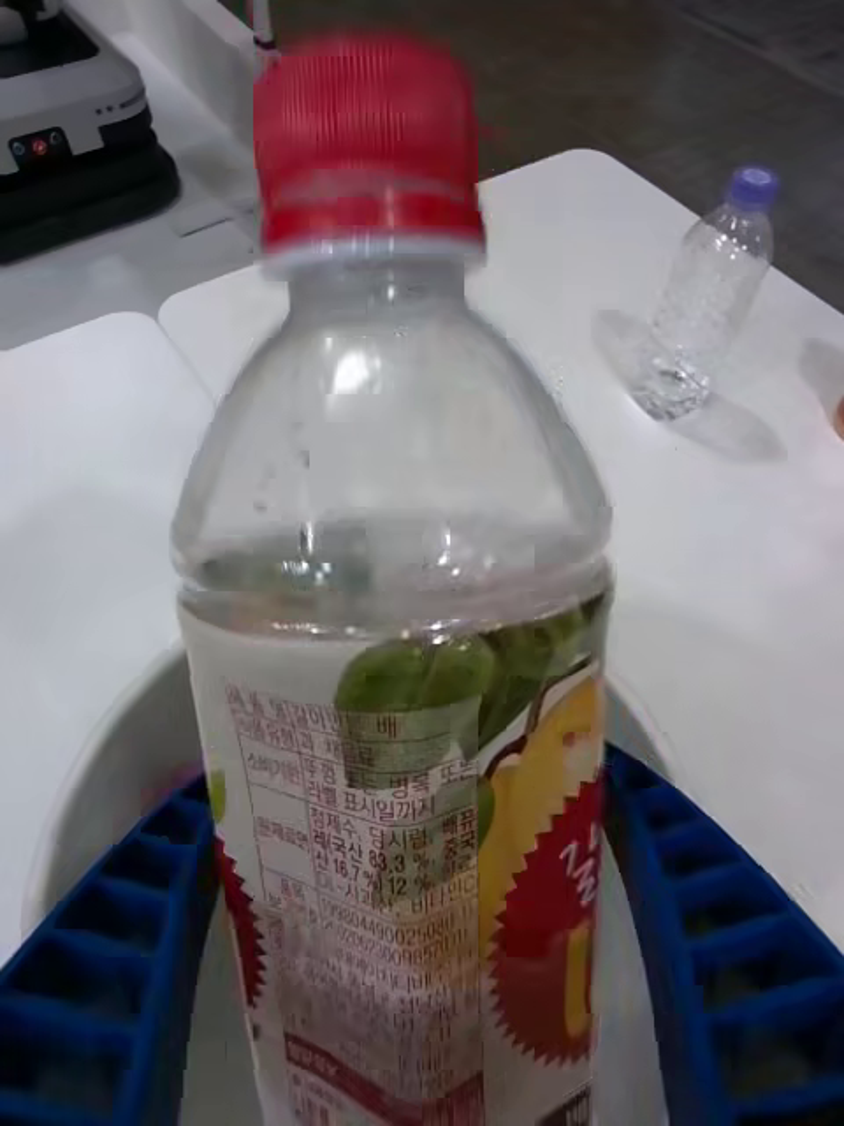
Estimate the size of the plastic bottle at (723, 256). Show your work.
Real size ≈ 20.6 cm
Opposite edges: (652, 416), (763, 169)
Size in pixels = √((763 − 652)² + (416 − 169)²) = 271 px
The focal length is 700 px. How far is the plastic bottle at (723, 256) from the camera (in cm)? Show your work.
Depth = focal length × real size / size in pixels = 700 × 20.6 / 271 = 53.2 cm
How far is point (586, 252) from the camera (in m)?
0.754
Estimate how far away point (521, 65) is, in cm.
258.6
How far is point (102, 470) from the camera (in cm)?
57.5
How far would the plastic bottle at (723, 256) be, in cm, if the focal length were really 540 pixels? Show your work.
Depth = focal length × real size / size in pixels = 540 × 20.6 / 271 = 41.0 cm
